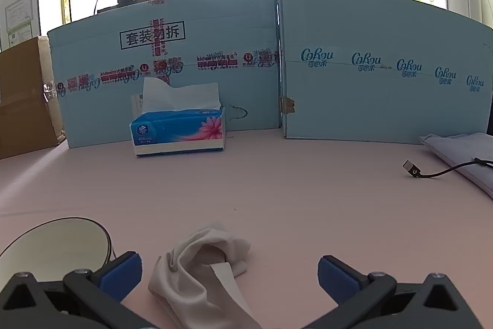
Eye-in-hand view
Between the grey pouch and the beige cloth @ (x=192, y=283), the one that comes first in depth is the beige cloth.
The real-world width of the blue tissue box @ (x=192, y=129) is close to 7cm.
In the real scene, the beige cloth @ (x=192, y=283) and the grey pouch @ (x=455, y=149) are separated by 46cm, point to point.
